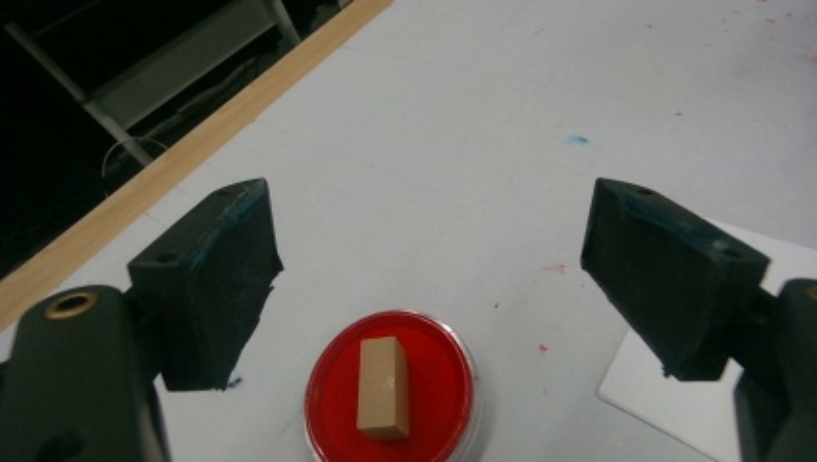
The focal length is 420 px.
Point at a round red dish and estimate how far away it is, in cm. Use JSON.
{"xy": [440, 372], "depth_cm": 18.1}
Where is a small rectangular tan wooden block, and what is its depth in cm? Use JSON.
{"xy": [384, 370], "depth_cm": 16.2}
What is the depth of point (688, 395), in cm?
16.3
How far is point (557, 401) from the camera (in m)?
0.174
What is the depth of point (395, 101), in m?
0.336
